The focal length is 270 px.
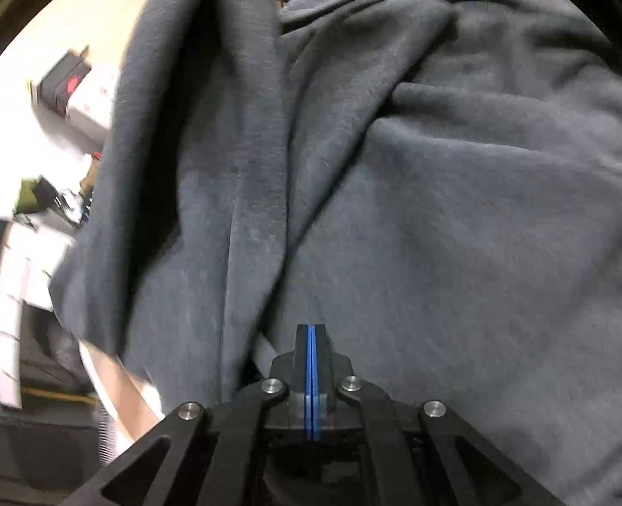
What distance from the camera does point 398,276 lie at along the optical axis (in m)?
0.119

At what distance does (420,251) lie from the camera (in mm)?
114

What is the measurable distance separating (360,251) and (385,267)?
0.015 m

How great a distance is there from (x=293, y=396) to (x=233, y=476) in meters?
0.036

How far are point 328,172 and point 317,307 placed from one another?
0.229 feet

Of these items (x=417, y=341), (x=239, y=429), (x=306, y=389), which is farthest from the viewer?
(x=417, y=341)

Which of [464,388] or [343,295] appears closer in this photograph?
[464,388]

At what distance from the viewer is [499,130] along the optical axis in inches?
3.81

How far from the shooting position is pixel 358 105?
129 millimetres

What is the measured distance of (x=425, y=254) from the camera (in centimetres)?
11.3

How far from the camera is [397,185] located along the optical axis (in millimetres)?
125

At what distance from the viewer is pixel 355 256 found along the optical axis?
0.130 metres

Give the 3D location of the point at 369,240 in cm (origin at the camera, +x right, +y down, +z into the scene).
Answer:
(2.9, -0.6, 12.9)

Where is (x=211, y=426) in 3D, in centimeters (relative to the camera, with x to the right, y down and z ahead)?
(-2.9, 4.9, 6.0)

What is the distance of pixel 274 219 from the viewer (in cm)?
13.7

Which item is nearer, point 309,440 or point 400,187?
point 309,440

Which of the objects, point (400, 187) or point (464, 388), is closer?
point (464, 388)

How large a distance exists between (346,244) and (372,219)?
0.019 m

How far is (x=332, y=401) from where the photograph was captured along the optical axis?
70 mm

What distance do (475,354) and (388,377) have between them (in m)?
0.041

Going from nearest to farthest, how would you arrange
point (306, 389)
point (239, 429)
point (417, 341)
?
point (239, 429) → point (306, 389) → point (417, 341)

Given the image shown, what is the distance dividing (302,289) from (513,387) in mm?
113

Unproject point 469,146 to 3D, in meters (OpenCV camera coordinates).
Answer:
(0.074, -0.051, 0.103)
